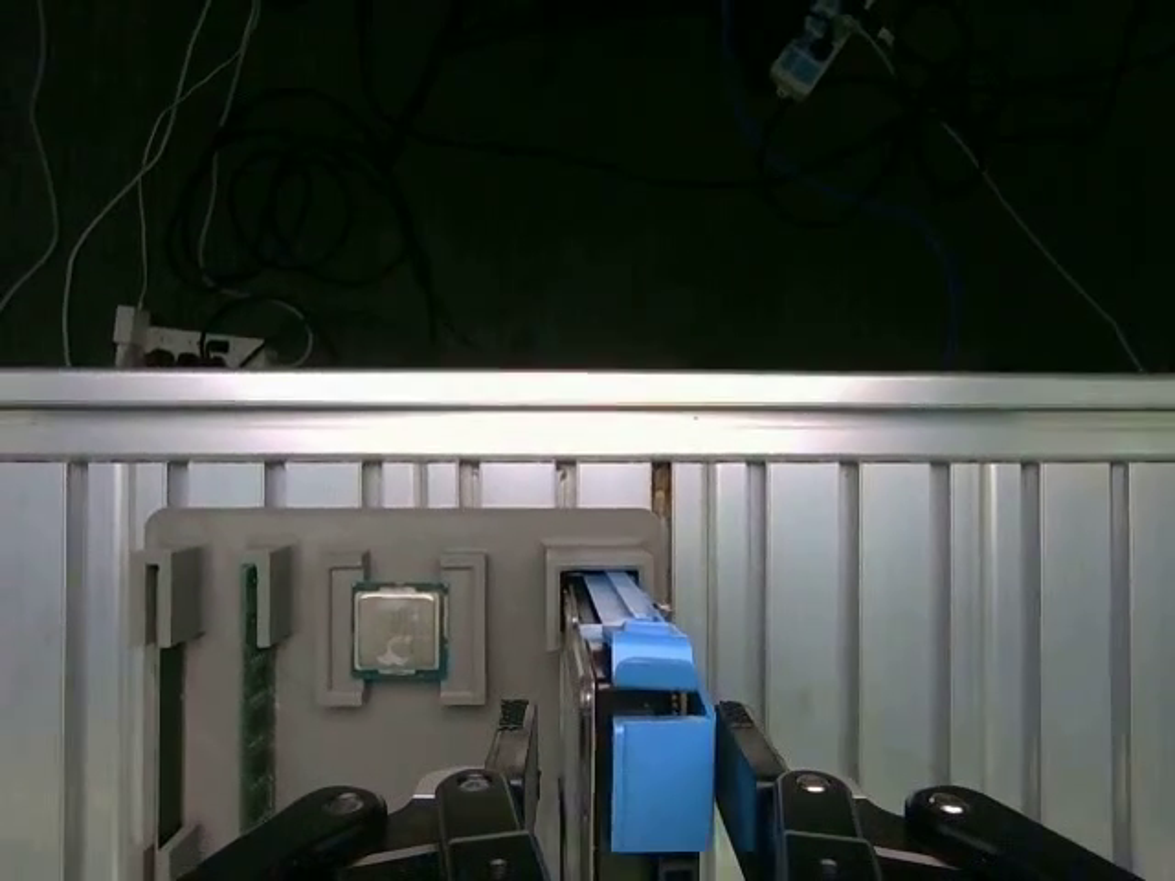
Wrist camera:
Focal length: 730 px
closest to cam between the white power strip and the grey fixture tray? Answer in a sentence. Answer: Between the white power strip and the grey fixture tray, the one that comes first in depth is the grey fixture tray.
Compared to 1 centimetre, is the processor chip wider? Answer: yes
Estimate, in the real 3D scene, the distance from the green memory module at (259, 718) to the white power strip at (186, 338). Answer in a sentence. Answer: In the real scene, the green memory module and the white power strip are separated by 100.7 centimetres, point to point.
